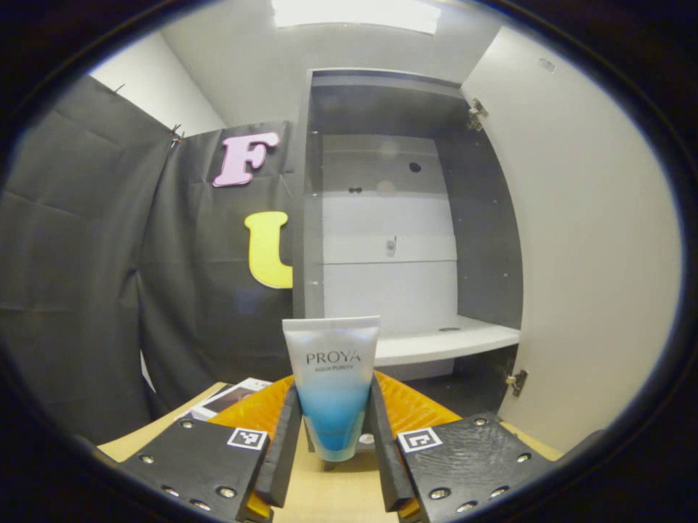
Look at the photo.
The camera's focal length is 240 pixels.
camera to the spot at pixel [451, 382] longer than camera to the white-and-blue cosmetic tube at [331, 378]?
yep
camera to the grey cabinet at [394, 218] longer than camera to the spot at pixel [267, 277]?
nope
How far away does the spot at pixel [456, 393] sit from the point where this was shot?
44.5 cm
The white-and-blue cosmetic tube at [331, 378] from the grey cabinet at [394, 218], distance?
59.8 cm
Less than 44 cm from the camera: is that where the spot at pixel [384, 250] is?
nope
